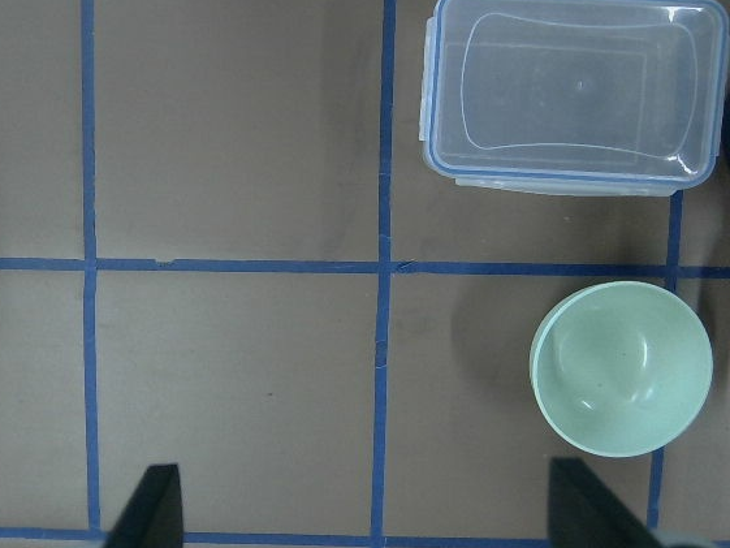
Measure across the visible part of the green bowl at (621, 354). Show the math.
Real size ≈ 13.4 cm
Edges: (621, 281), (621, 456)
Apparent size = 456 - 281 = 175 px
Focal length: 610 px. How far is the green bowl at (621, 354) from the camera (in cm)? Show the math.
Depth = focal length × real size / apparent size = 610 × 13.4 / 175 = 46.7 cm
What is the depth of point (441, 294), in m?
0.504
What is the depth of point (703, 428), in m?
0.510
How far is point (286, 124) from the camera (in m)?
0.493
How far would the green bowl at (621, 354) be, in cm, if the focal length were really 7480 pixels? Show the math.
Depth = focal length × real size / apparent size = 7480 × 13.4 / 175 = 572.8 cm
